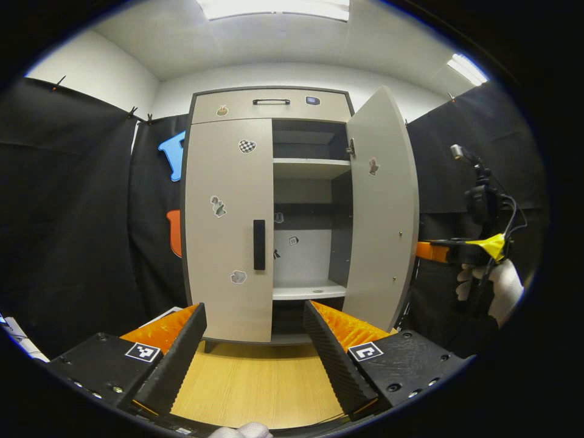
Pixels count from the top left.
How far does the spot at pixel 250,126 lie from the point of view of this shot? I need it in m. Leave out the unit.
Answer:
0.508
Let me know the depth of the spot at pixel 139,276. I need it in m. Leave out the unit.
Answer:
0.852
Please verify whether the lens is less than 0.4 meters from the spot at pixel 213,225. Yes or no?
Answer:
no
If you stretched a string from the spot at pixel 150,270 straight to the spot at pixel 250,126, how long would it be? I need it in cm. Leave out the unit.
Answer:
102.2
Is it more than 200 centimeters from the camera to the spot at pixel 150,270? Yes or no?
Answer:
no
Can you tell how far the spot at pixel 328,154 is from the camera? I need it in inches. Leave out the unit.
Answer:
31.9
